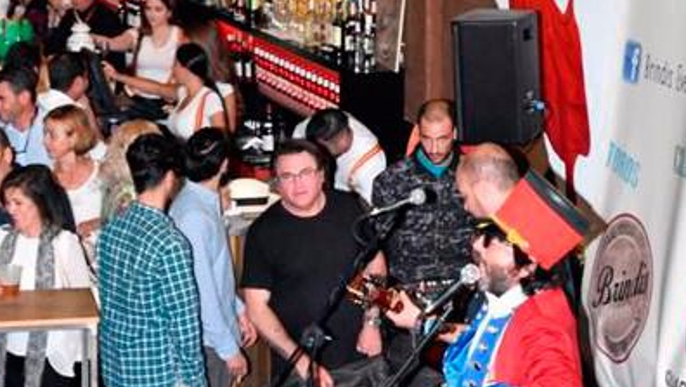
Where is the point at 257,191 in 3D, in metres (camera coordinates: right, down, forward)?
(-0.32, -0.01, 6.95)

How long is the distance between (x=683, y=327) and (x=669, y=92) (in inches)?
27.4

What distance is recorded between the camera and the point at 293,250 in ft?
18.8

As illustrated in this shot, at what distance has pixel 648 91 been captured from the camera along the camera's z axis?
18.6 feet

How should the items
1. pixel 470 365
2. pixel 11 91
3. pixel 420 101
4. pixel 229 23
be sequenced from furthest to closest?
pixel 229 23 > pixel 420 101 > pixel 11 91 > pixel 470 365

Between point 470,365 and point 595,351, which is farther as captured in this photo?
point 595,351

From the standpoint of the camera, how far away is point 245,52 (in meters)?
10.3

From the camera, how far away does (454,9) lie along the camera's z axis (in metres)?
8.27

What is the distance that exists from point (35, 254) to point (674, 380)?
6.76 feet

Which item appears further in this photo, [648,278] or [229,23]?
[229,23]

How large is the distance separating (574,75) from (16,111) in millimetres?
2253

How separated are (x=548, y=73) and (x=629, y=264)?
1.20 m

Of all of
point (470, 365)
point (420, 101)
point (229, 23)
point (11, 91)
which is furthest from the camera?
point (229, 23)

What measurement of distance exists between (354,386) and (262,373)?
71 centimetres

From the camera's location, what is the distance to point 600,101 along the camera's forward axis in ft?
20.2

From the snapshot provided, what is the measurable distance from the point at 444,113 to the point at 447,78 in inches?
83.6

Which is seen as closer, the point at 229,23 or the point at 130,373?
the point at 130,373

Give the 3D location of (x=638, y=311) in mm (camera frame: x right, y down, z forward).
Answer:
(909, 363, 5689)

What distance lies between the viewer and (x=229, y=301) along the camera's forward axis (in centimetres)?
575

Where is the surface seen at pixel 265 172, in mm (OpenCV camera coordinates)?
(-346, -93, 8239)

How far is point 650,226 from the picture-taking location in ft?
18.4

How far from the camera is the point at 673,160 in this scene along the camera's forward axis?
5.42m

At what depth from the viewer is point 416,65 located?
8.56 meters
